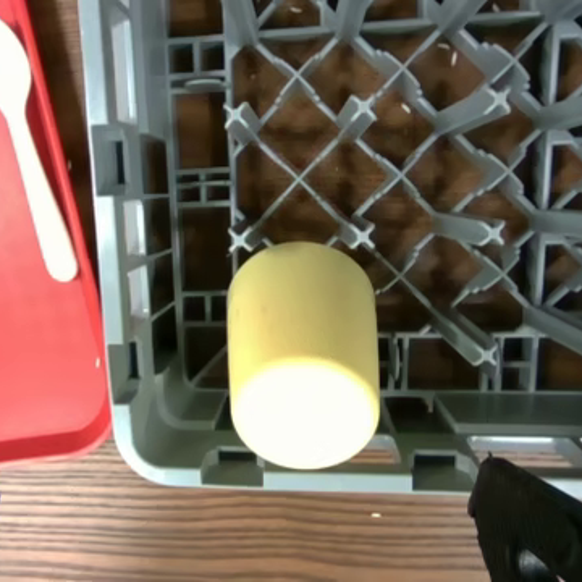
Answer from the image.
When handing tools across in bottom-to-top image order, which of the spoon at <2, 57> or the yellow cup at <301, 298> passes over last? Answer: the spoon
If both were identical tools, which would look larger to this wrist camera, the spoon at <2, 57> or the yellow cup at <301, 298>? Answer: the yellow cup
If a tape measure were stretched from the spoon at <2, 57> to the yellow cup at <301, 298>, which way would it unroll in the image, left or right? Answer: right
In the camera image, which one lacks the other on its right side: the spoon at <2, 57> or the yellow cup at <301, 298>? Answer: the yellow cup
